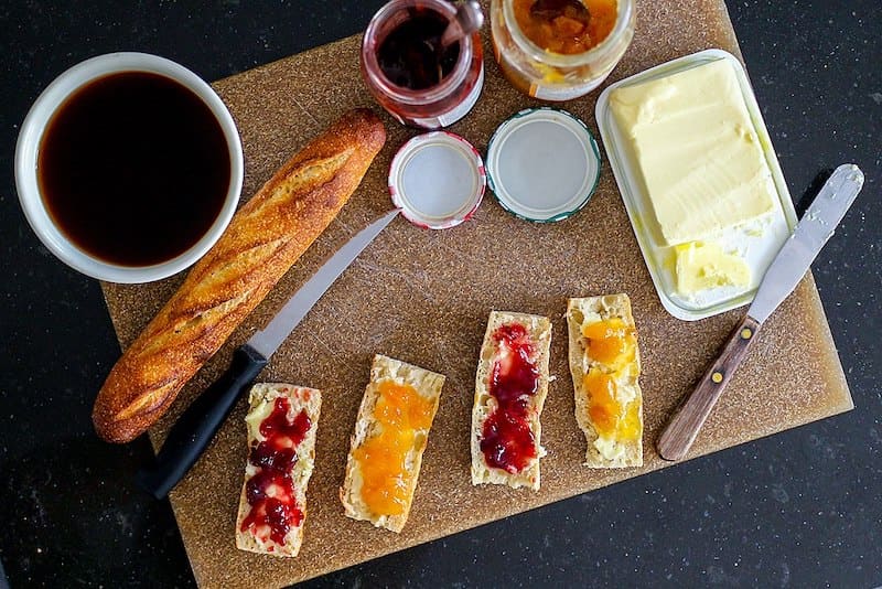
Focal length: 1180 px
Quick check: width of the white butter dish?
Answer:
10.9 cm
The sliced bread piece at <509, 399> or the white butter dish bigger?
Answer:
the white butter dish
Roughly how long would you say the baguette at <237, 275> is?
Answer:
27.8 cm
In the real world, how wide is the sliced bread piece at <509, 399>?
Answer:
4.6 cm
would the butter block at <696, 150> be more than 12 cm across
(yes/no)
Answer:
no
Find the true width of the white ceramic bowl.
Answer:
13.8 cm
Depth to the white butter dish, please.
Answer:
81.3 cm
